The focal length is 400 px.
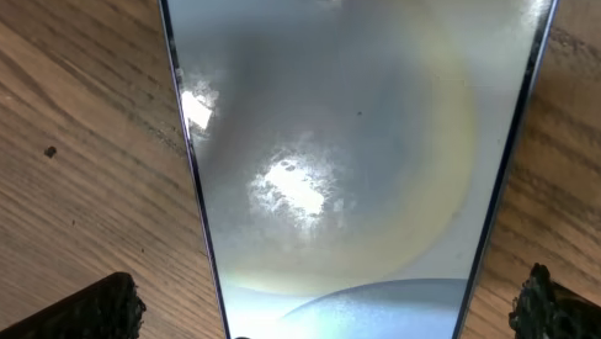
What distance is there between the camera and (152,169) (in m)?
0.115

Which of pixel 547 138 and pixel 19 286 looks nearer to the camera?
pixel 547 138

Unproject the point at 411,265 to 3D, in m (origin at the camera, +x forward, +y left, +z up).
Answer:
(0.105, -0.030, -0.026)

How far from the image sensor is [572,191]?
0.094 m

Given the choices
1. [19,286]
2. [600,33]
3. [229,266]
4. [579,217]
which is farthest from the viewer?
[19,286]

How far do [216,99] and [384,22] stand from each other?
0.132ft

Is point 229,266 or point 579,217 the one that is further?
point 229,266

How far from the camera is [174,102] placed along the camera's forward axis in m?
0.102

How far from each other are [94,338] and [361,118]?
70mm

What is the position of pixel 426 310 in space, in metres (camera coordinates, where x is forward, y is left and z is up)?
(0.113, -0.036, -0.040)

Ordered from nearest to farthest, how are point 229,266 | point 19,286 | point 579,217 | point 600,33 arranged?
1. point 600,33
2. point 579,217
3. point 229,266
4. point 19,286

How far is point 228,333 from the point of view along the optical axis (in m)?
0.138

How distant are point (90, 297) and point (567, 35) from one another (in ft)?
0.358

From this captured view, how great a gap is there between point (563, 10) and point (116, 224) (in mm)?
132

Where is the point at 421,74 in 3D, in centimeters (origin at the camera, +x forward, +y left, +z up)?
(7.8, -2.4, 1.9)

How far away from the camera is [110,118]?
108 mm

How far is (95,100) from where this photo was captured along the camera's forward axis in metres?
0.106

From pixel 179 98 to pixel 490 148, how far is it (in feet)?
0.230

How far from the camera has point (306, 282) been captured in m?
0.117

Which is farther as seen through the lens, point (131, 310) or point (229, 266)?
point (229, 266)

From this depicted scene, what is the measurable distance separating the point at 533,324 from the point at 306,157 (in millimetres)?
67

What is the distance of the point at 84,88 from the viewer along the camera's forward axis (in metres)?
0.105

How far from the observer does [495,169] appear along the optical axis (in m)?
0.085
